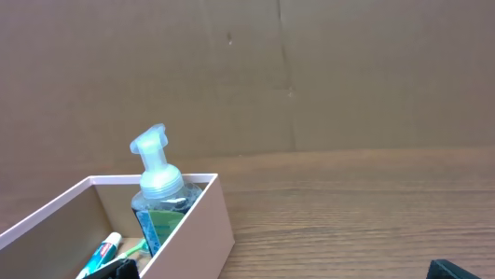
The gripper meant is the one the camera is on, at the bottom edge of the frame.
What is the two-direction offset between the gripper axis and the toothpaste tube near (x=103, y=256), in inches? left 8.7 inches / down 7.4 inches
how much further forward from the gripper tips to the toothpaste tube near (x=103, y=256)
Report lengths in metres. 0.223 metres
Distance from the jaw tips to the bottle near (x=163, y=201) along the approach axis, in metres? 0.197 metres
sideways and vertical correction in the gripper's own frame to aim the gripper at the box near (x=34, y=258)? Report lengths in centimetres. left 26.8 centimetres / down 15.6 centimetres
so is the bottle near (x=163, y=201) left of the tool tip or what yes
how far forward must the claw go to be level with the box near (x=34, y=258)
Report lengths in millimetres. 183 millimetres
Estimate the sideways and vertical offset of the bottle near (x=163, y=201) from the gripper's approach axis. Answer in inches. left 4.7 inches / down 3.6 inches
